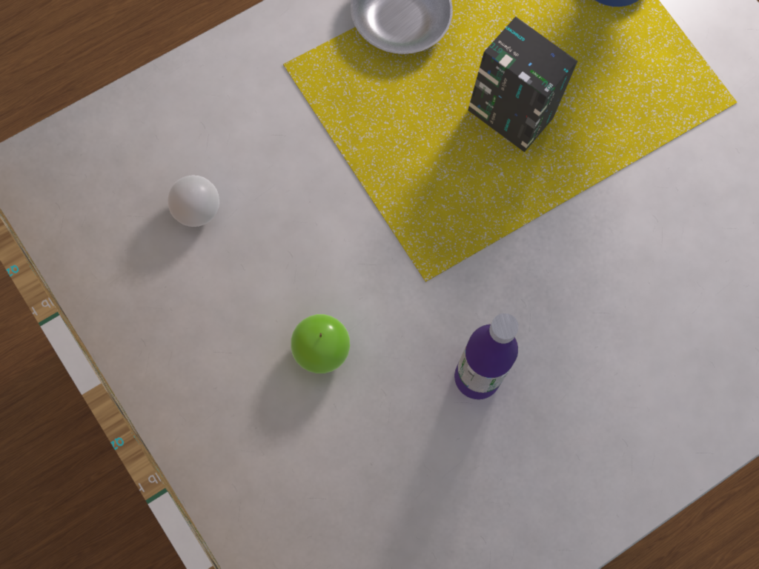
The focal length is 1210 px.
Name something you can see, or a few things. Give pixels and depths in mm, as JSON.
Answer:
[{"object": "bottle", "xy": [488, 358], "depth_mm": 1389}]

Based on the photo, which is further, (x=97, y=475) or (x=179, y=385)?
(x=97, y=475)

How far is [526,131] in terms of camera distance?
5.244 ft

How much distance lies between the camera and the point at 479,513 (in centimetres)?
149.4

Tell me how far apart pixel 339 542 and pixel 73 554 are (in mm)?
1011

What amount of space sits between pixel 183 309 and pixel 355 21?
467 millimetres

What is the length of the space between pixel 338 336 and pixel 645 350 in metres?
0.407

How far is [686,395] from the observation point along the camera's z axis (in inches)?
61.30

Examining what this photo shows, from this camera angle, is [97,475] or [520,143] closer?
[520,143]

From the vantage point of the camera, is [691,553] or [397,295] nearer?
[397,295]

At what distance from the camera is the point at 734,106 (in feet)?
5.556

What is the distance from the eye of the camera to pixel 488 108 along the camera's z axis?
1.619 meters

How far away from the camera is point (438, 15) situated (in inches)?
66.82

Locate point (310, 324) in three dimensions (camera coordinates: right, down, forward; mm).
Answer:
(-85, 50, 1492)

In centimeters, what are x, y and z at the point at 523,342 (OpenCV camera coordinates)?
(18.7, 7.6, 156.7)

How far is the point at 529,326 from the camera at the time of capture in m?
1.575

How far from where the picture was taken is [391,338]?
1559 mm

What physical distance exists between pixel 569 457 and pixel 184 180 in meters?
0.605
